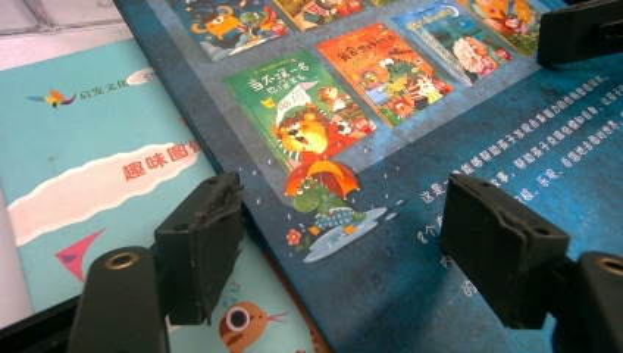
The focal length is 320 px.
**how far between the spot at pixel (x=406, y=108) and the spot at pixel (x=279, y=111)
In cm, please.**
4.9 centimetres

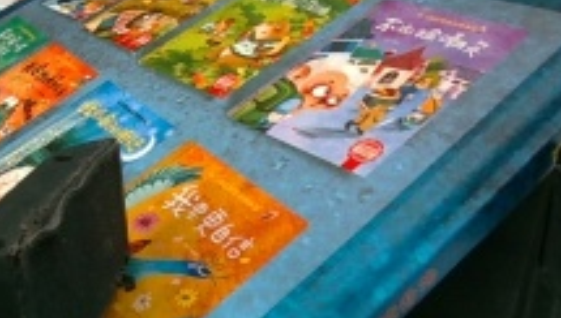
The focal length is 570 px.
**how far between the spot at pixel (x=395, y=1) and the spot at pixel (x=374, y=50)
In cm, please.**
2.4 centimetres

